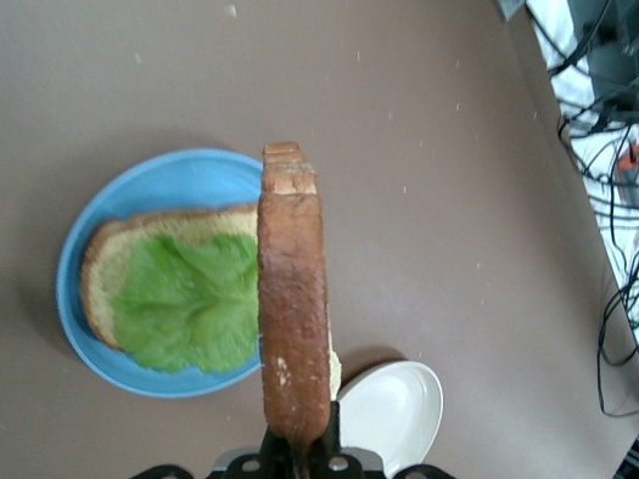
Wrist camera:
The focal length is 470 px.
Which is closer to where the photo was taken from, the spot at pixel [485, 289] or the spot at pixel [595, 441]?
the spot at pixel [485, 289]

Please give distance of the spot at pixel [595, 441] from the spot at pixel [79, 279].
roughly 1142 mm

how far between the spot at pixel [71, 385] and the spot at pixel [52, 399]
roughly 15 mm

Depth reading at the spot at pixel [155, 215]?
roughly 343 mm

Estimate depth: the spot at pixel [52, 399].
roughly 355 mm

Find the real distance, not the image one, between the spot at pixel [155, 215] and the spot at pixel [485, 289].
roughly 442 mm

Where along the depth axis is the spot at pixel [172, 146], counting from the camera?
roughly 351 mm

